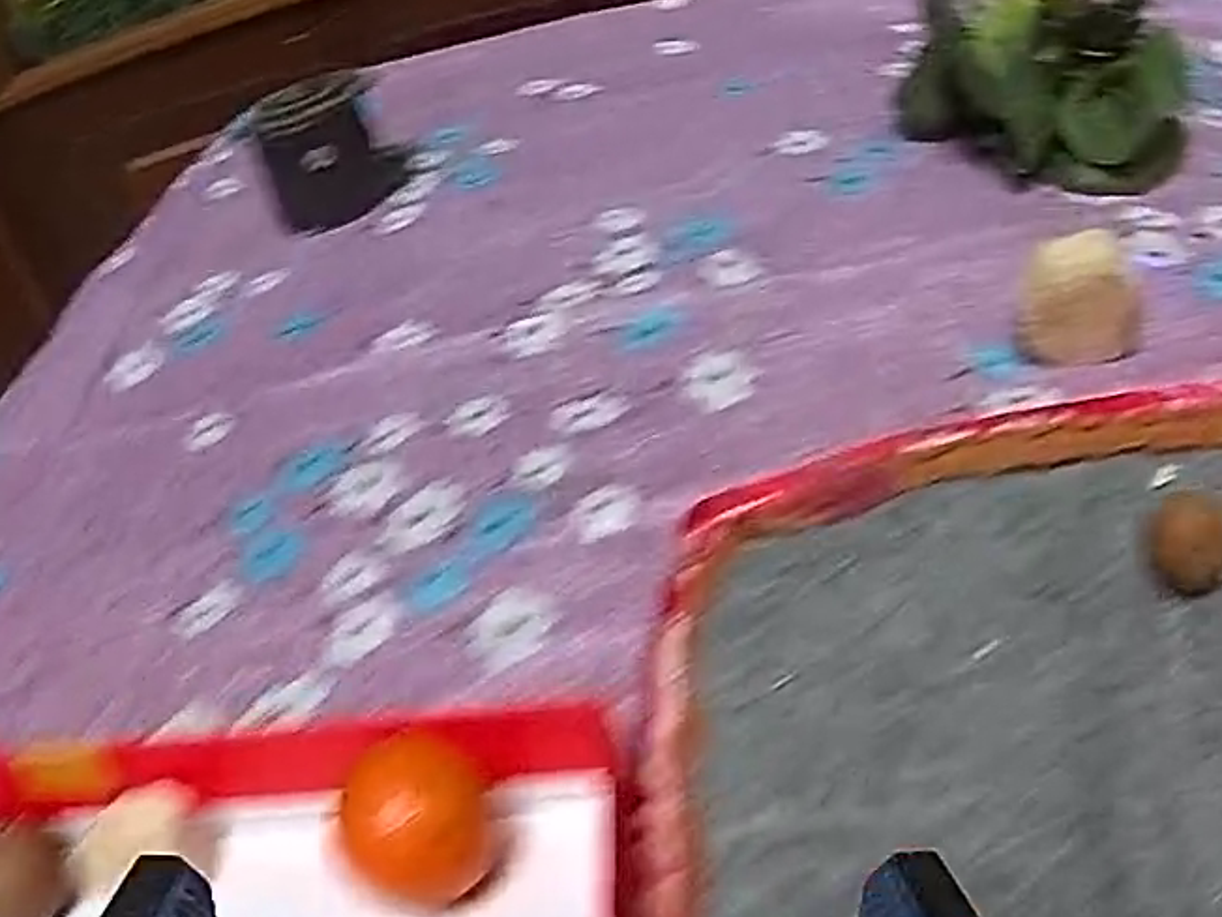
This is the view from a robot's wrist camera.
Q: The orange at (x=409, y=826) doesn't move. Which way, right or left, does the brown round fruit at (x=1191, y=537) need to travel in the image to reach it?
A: left
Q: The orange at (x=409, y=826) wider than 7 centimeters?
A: nope
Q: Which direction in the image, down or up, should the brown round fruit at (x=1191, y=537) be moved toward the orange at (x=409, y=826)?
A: down
